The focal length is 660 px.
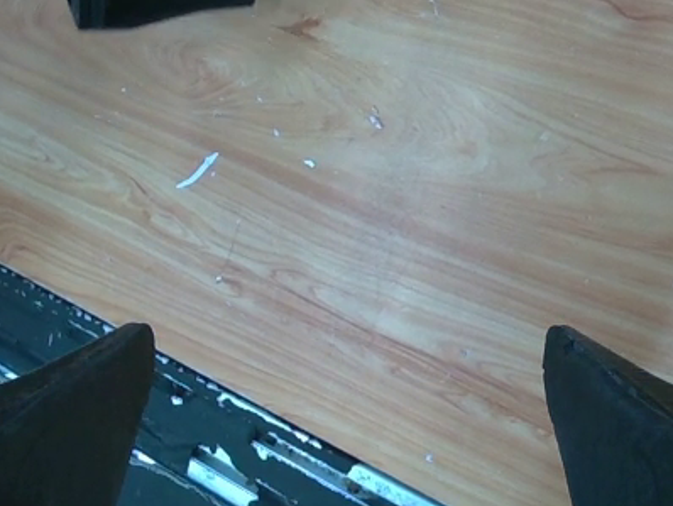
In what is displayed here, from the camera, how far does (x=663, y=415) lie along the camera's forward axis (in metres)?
0.090

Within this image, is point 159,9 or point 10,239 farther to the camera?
point 10,239

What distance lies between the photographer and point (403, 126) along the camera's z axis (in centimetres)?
32.7

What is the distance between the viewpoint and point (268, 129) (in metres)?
0.360

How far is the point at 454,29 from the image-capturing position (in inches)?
12.33

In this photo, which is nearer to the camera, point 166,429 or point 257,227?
point 257,227

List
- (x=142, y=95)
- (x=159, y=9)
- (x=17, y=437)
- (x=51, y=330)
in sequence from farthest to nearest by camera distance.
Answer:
(x=51, y=330), (x=142, y=95), (x=159, y=9), (x=17, y=437)

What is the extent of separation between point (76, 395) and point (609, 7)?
10.63 inches

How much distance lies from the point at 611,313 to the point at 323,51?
0.193 m

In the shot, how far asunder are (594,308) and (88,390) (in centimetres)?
23.7

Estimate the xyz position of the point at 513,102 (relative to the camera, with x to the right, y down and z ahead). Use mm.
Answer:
(83, -70, 303)

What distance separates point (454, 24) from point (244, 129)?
126mm

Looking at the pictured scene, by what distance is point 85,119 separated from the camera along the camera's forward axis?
41.5cm

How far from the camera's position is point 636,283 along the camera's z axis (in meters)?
0.285

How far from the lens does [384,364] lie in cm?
33.9

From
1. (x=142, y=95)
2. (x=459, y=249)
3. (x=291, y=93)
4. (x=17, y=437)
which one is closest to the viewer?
(x=17, y=437)

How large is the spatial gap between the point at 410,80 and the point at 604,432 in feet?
0.799

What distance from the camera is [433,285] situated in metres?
0.325

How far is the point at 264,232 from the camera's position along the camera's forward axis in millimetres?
365

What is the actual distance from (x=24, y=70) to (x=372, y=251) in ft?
0.877

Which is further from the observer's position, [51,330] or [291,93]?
[51,330]

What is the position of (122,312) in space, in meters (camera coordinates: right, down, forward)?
(-0.131, 0.036, 0.411)

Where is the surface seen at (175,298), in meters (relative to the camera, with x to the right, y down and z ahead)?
(-0.095, 0.027, 0.394)
